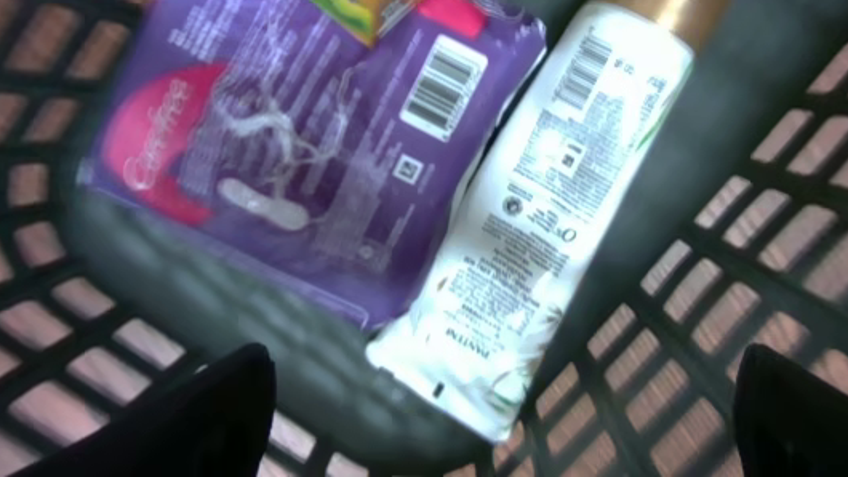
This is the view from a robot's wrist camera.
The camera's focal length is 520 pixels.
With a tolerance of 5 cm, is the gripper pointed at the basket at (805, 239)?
no
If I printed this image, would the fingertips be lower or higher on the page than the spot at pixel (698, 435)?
higher
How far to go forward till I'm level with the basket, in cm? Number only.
7.8
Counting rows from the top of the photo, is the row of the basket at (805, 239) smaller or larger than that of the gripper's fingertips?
smaller
